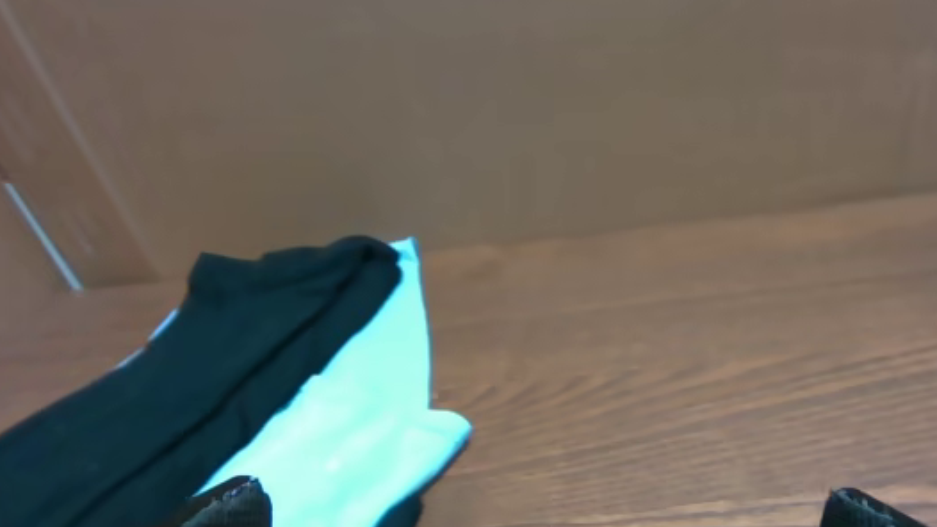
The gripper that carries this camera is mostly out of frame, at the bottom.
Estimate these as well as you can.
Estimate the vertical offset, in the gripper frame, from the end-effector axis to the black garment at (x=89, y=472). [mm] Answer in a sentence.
The up/down move of the end effector in its own frame that lines it up with the black garment at (x=89, y=472) is 160mm down.
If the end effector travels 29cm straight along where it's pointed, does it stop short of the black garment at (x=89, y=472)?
no
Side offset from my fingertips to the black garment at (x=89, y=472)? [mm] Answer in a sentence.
In the left-right direction, the black garment at (x=89, y=472) is displaced from the claw by 265mm left.
